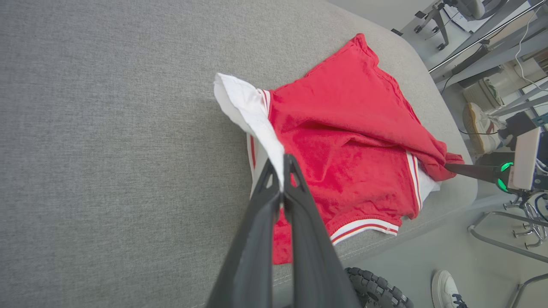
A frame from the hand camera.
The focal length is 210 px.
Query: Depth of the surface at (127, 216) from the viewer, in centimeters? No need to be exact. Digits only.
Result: 16
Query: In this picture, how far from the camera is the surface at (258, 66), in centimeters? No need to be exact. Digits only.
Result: 26
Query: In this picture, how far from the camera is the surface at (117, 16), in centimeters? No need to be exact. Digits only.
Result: 20
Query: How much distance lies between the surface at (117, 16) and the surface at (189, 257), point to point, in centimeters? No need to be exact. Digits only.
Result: 24
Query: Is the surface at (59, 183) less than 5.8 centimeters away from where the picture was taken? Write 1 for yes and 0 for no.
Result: 0
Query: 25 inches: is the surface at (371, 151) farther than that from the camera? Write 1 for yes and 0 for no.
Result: 0
